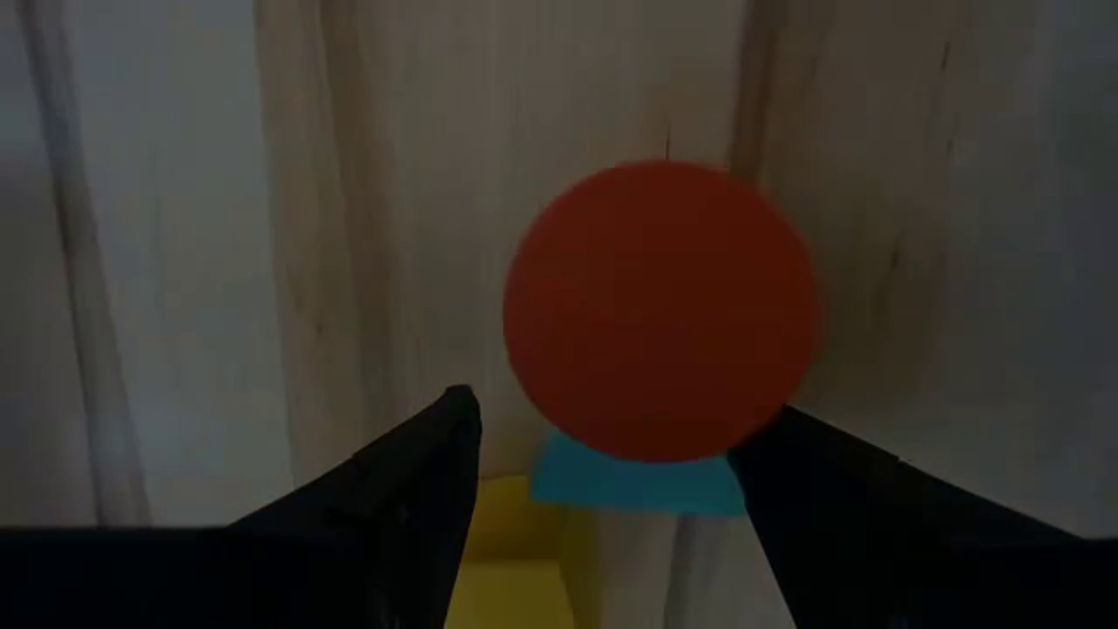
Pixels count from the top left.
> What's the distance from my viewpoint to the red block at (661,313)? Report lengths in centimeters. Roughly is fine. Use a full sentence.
The estimated depth of the red block at (661,313) from the camera is 5cm.
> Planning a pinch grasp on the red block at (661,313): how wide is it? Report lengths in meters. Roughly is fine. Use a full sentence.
The estimated width of the red block at (661,313) is 0.03m.
